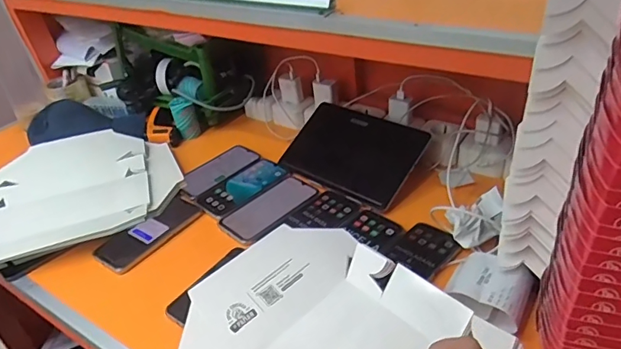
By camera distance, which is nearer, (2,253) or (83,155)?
(2,253)

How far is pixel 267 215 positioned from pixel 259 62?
452mm

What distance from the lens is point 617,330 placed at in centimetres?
40.6

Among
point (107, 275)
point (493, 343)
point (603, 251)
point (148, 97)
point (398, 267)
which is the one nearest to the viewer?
point (603, 251)

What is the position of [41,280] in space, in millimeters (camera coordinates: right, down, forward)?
(-404, 160, 708)

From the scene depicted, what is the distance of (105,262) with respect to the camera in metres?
0.731

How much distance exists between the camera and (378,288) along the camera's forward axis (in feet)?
2.008

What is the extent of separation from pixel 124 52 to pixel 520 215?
3.104ft

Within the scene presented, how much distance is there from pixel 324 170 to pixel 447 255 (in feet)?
1.075

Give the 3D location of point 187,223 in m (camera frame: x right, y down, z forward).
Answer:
(-0.205, 0.083, 0.788)

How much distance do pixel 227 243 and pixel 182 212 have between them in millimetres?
126

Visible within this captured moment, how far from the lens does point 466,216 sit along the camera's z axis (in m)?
0.659

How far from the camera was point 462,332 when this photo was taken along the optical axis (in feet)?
1.784

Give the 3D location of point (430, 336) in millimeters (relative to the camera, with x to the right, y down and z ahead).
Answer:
(145, 195, 567)

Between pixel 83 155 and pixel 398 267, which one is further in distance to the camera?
pixel 83 155

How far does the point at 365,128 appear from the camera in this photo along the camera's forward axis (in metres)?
0.881

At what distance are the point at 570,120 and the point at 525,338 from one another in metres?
0.264

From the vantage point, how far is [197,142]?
3.360 feet

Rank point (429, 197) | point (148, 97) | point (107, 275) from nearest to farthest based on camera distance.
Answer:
point (107, 275) → point (429, 197) → point (148, 97)

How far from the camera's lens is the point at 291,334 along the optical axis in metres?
0.601

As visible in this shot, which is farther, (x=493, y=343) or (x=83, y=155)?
(x=83, y=155)

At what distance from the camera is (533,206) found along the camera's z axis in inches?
20.29

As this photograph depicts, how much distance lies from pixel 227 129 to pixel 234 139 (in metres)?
0.052
